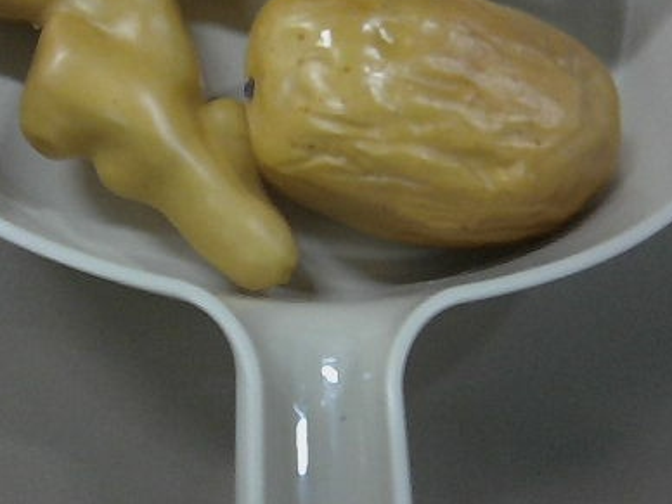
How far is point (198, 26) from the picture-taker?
0.221 m

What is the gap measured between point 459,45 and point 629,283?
0.304ft

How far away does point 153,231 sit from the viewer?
207 millimetres

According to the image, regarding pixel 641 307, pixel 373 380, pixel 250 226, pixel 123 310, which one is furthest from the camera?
pixel 641 307

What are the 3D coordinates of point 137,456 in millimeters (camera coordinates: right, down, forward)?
(-50, 52, 199)

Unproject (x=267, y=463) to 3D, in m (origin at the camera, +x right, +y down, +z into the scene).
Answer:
(-0.012, 0.038, 0.145)

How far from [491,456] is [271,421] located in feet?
0.293

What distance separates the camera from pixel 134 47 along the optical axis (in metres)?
0.190

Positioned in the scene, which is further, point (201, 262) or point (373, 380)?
point (201, 262)

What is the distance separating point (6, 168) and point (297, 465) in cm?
11.5

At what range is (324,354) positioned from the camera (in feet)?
0.504

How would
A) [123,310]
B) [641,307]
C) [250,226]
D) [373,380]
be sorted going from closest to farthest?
1. [373,380]
2. [250,226]
3. [123,310]
4. [641,307]

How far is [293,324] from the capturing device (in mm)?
157

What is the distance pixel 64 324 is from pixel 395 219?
0.290 feet

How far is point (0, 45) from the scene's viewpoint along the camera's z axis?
0.208 metres

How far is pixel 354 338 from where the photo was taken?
15.6 centimetres

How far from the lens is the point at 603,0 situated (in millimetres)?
246

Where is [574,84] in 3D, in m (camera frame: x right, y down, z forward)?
(0.053, -0.038, 0.187)

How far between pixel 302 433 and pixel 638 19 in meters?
0.166

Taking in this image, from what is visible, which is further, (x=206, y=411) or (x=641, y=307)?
(x=641, y=307)

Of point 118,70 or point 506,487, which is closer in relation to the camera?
point 118,70

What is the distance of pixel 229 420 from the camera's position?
0.205 m

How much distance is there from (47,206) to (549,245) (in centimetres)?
12.5
